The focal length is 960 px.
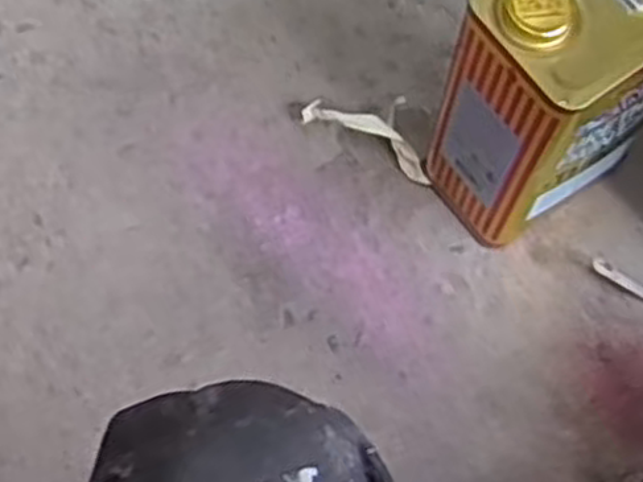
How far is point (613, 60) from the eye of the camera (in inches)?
22.21

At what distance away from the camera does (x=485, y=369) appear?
75.9 cm

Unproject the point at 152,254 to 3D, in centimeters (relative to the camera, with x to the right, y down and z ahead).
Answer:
(-14.0, 1.1, 82.3)

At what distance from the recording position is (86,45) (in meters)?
0.880

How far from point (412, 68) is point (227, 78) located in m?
0.163

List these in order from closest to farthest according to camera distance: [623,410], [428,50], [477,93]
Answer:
[477,93], [623,410], [428,50]

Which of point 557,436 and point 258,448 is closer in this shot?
point 258,448

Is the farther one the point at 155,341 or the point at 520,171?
the point at 155,341

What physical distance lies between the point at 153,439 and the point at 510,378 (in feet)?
1.276

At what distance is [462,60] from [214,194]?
29.1cm

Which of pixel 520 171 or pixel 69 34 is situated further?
pixel 69 34

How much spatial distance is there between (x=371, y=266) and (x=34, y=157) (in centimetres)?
31.0

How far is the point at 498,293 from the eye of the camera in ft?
2.518

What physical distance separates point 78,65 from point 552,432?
20.45 inches

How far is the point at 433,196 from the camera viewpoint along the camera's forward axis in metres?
0.796

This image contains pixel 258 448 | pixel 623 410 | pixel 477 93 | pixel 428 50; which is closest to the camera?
pixel 258 448

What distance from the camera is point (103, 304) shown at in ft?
2.683

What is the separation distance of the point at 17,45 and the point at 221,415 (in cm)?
57.0

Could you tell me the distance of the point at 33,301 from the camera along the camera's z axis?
2.701ft

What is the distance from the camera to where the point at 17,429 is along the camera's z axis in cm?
79.1

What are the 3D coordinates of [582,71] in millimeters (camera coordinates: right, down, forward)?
(156, -101, 557)

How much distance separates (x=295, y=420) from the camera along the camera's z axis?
1.406ft

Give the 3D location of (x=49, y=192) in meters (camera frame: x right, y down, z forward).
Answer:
(-0.231, -0.042, 0.849)
